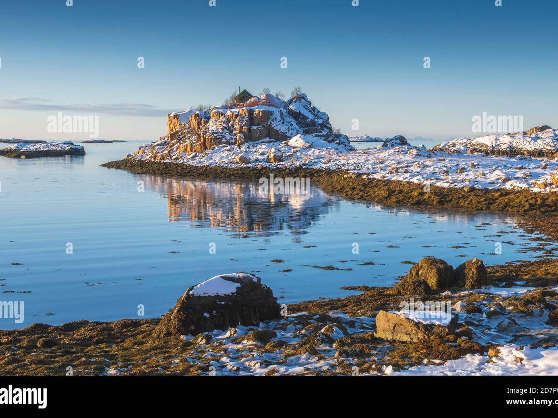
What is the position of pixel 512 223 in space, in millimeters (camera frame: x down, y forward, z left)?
(710, 26504, -11799)

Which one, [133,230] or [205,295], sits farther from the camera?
[133,230]

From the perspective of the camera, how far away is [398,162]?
53689 millimetres

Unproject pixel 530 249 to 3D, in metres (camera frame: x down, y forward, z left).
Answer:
(1.50, 19.25, -9.22)

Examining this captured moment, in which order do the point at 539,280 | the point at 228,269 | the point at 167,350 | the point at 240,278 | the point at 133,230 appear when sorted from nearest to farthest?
the point at 167,350 < the point at 240,278 < the point at 539,280 < the point at 228,269 < the point at 133,230

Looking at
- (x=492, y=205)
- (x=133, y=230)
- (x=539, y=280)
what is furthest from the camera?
(x=492, y=205)

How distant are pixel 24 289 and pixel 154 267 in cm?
401

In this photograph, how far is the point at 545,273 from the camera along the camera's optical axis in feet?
48.0

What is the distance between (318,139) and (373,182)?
109 ft

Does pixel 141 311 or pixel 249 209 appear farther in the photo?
pixel 249 209

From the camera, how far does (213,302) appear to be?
421 inches

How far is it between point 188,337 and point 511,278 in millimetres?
9023

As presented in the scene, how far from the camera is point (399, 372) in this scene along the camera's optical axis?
7849 mm

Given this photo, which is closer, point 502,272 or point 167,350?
point 167,350

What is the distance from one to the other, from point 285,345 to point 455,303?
416 centimetres

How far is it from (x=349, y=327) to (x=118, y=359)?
4.36 meters

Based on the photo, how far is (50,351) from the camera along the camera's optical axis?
957cm

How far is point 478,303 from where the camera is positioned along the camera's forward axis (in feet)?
38.1

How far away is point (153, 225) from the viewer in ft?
88.0

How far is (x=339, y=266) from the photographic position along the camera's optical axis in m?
17.3

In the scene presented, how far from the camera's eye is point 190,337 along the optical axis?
10.2m

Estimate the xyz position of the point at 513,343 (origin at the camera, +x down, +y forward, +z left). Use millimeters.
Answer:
(2289, 8920, -3995)
